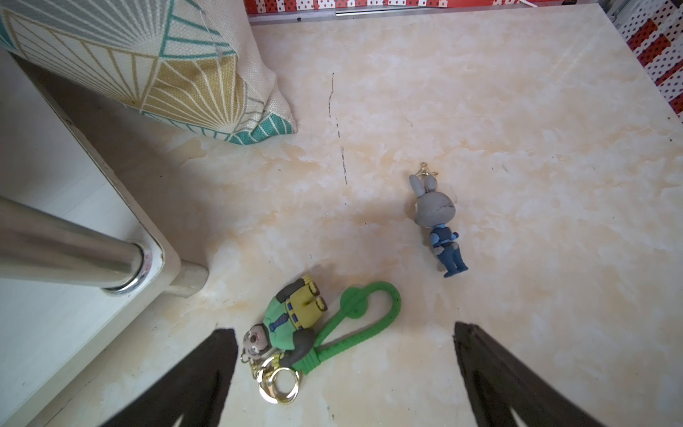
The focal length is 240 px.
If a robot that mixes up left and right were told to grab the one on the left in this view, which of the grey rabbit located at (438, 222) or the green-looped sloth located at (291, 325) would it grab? the grey rabbit
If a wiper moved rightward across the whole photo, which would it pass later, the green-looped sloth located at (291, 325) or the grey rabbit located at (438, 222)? the grey rabbit
